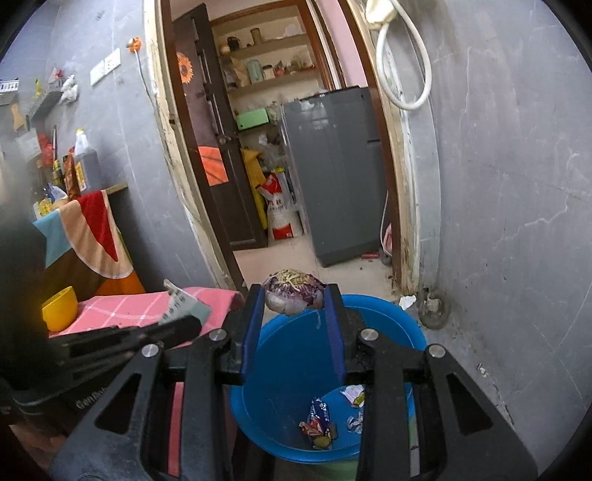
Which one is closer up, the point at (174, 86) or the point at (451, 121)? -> the point at (451, 121)
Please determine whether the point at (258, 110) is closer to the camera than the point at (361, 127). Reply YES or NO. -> NO
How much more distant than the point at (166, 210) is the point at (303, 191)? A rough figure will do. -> 35 cm
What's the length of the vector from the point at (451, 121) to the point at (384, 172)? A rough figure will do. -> 56 cm
